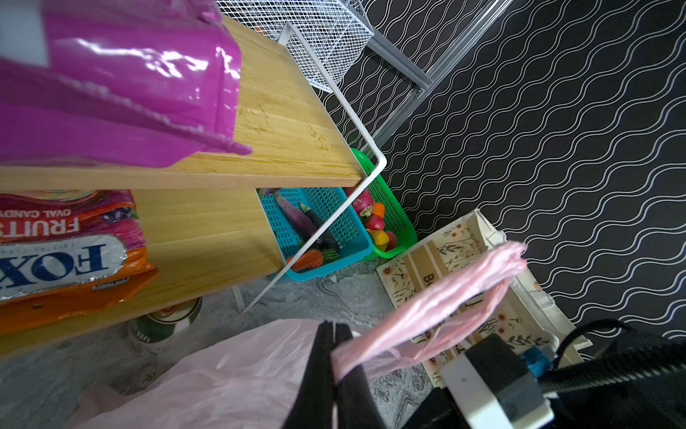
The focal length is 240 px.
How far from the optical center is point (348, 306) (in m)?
0.564

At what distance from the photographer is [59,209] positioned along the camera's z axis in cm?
18.8

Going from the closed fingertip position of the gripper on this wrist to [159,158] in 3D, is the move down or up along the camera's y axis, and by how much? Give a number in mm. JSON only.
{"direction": "up", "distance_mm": 64}

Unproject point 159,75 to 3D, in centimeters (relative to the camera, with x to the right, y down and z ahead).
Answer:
(-4.8, -3.2, 6.5)

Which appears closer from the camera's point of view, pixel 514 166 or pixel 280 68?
pixel 280 68

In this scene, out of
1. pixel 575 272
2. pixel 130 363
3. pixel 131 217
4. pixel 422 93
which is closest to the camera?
pixel 131 217

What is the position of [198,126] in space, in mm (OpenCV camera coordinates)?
(-44, -22, 77)

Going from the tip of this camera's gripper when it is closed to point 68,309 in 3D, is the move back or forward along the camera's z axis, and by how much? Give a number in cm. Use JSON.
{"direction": "forward", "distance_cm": 7.9}

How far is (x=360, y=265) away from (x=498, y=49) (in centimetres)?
65.6

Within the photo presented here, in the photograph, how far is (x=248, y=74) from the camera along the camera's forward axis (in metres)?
0.200

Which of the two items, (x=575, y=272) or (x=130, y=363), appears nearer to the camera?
(x=130, y=363)

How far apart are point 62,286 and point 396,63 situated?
0.645 metres

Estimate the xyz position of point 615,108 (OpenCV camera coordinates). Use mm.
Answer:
(580, -177, 498)

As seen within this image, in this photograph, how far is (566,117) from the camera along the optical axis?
0.548 metres

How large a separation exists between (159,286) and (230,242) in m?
0.082

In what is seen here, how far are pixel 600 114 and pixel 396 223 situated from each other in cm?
52.8

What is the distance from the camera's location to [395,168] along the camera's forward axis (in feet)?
2.794

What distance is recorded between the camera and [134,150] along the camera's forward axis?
0.247 ft

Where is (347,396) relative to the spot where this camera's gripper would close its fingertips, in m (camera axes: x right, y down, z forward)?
(0.004, -0.005, -0.034)

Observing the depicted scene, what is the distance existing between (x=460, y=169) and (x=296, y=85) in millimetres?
612

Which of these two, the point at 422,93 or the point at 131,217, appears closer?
the point at 131,217

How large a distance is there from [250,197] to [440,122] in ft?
2.079

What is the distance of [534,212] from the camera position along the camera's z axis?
589 millimetres

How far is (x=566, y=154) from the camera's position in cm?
54.9

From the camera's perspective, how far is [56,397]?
254 mm

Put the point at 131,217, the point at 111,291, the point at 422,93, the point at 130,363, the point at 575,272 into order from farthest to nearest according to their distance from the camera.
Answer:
the point at 422,93, the point at 575,272, the point at 130,363, the point at 131,217, the point at 111,291

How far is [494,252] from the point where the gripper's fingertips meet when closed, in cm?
7.1
